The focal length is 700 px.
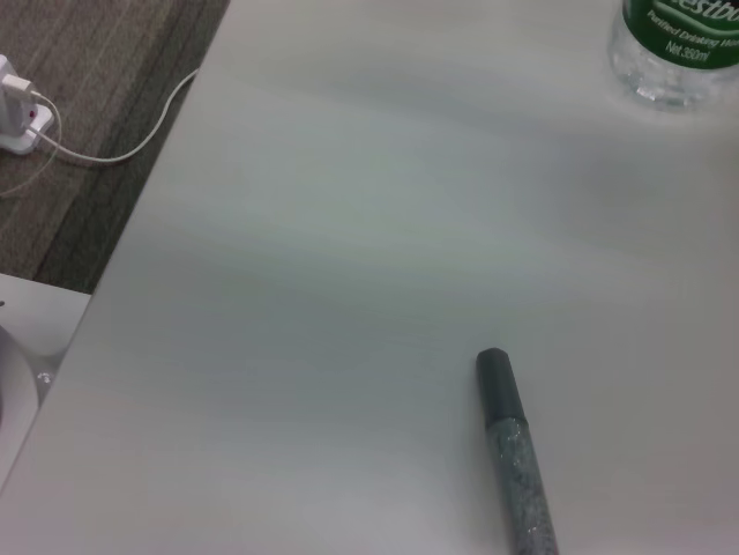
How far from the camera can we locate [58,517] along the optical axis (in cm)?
23.3

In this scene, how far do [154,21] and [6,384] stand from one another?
0.91 meters

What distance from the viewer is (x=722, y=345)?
266 mm

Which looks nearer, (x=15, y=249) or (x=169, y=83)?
(x=15, y=249)

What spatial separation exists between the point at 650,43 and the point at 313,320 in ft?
0.58

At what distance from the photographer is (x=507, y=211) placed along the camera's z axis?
291 mm

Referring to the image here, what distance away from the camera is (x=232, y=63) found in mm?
323

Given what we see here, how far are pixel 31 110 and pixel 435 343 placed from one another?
1105 millimetres

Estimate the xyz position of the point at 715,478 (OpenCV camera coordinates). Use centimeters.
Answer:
(11.7, 6.9, 24.4)

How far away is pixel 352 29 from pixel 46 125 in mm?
1014

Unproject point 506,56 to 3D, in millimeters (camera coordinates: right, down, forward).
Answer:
(60, -104, 330)

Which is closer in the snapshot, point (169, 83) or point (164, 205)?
point (164, 205)

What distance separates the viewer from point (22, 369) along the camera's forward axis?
63.2 cm

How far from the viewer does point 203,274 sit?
0.27 metres

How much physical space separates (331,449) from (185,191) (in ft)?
0.41

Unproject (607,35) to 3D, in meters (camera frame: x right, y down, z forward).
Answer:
(0.110, -0.116, 0.337)

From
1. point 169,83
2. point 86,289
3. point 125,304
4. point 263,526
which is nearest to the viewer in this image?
point 263,526

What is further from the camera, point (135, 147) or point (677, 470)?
point (135, 147)

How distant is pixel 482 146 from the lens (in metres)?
0.31

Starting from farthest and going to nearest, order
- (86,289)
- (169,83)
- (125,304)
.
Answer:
(169,83)
(86,289)
(125,304)

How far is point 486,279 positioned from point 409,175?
0.06 meters

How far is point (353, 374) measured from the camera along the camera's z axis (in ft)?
0.84

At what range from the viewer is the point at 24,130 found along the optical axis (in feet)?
3.76
